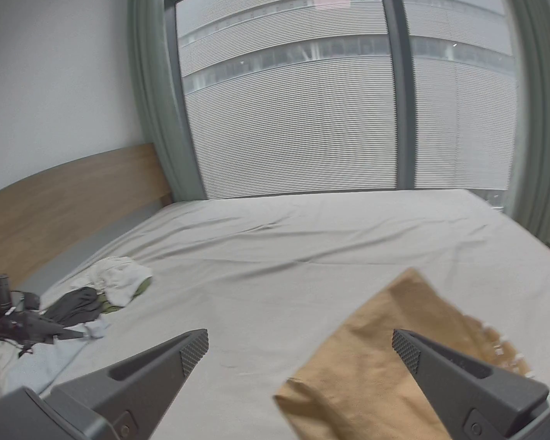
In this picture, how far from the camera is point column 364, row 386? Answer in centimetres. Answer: Looks like 13.7 centimetres.
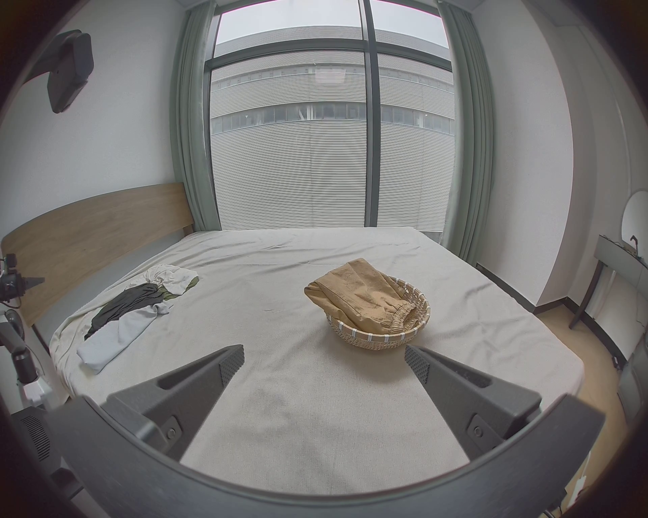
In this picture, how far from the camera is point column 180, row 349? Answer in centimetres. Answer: Looks like 34.6 centimetres.
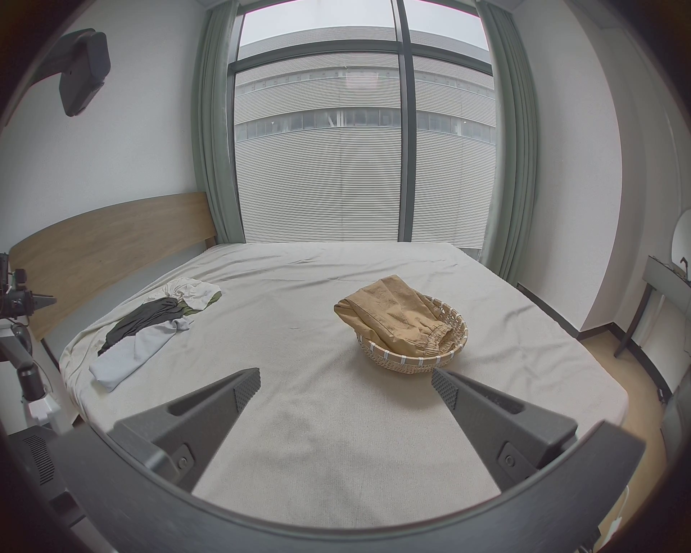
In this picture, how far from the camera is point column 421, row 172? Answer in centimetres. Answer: Looks like 119.2 centimetres.
